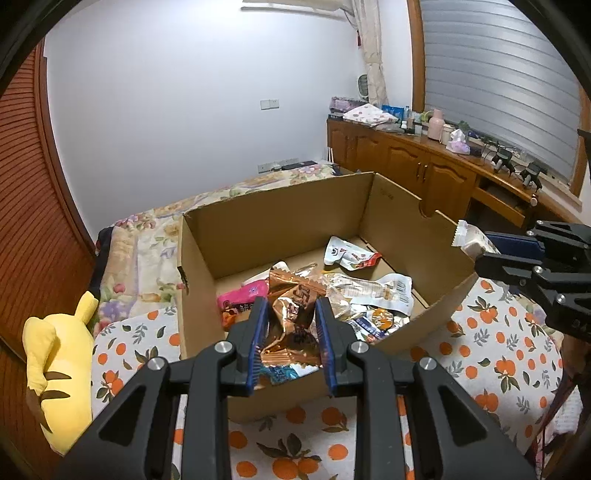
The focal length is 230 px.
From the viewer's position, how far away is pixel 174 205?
1.15 meters

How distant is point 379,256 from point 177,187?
1.90 m

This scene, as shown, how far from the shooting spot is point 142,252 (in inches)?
32.10

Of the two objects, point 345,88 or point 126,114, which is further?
point 345,88

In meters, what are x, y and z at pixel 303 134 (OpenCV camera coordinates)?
(0.092, -1.077, 2.018)

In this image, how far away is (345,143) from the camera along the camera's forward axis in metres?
1.91

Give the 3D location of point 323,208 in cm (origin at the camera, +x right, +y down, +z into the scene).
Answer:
(4.5, -5.7, 34.9)

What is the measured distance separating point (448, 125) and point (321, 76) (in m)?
1.26

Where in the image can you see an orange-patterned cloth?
[499, 355]

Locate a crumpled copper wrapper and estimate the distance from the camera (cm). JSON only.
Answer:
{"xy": [296, 318], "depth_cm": 11.8}

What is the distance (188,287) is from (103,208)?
208.9 cm

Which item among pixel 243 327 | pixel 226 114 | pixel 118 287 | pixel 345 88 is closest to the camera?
pixel 243 327

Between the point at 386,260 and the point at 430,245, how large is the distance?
9.3 cm

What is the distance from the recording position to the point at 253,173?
2044 mm

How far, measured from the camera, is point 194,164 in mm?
1727

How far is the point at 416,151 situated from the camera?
4.151 feet

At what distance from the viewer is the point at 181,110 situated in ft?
4.63

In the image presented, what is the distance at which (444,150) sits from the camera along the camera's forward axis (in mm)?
1104

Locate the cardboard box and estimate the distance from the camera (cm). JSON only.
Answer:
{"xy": [281, 218], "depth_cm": 33.0}

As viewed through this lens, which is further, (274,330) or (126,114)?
(126,114)

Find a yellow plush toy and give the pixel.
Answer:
(55, 362)
